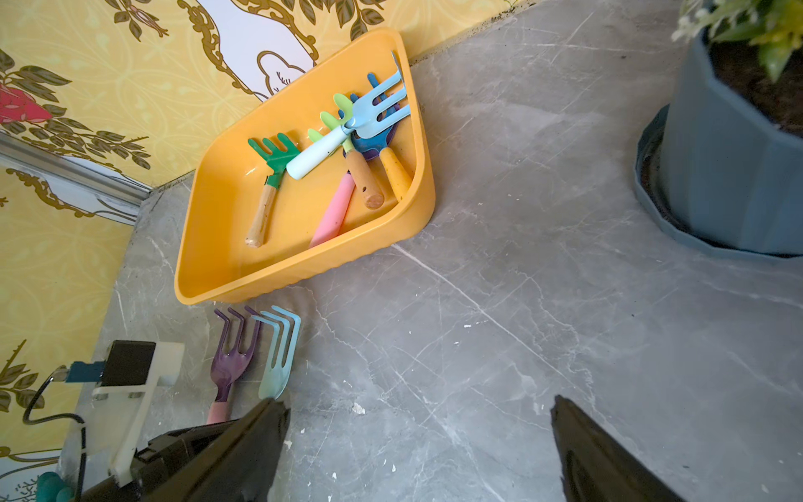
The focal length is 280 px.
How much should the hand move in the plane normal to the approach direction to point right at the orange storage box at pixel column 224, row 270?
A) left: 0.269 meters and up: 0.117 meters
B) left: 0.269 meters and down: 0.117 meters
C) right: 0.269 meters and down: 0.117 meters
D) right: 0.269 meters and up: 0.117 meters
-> B
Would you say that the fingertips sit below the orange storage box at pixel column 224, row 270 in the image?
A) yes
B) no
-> A
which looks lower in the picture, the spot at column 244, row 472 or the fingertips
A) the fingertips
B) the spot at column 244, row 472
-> B
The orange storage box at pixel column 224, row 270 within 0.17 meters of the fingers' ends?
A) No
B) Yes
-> A
